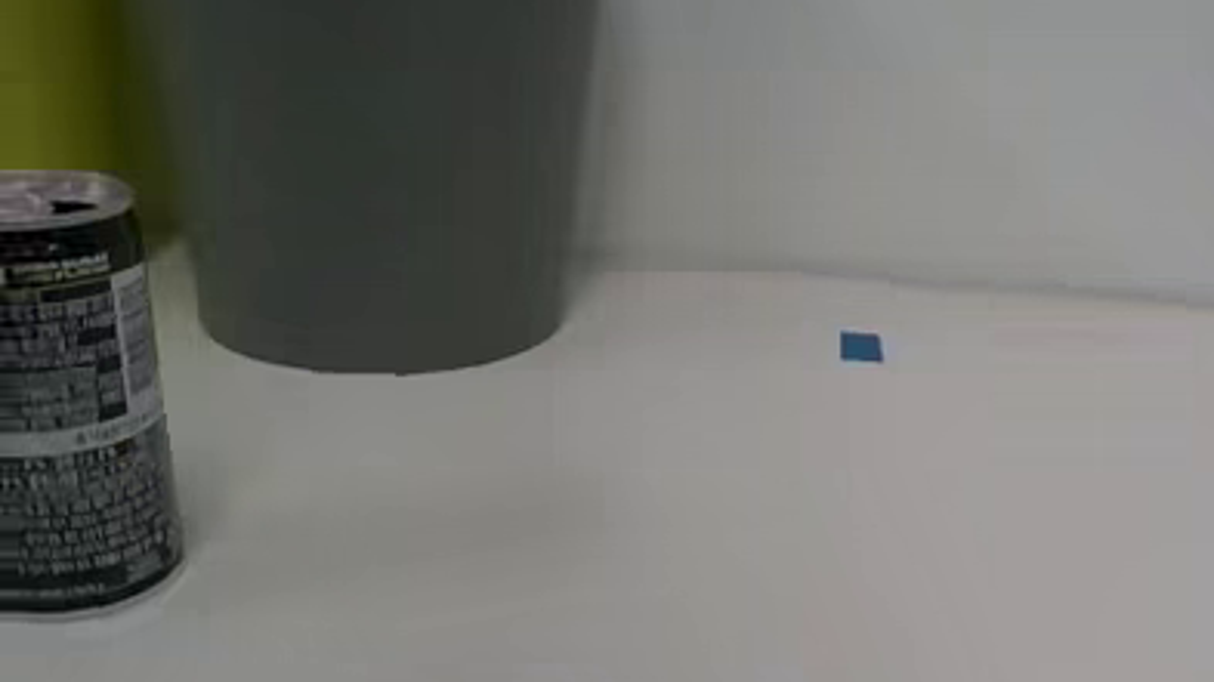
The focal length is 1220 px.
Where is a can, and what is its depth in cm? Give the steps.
Pixel: (84, 449)
Endpoints: (91, 174), (91, 609)
Size in pixels = 609 - 174 = 435 px
True size: about 11.0 cm
Distance = focal length * true size / size in pixels = 1220 * 11.0 / 435 = 30.9 cm
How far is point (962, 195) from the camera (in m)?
0.63
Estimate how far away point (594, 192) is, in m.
0.64
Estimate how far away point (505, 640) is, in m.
0.32
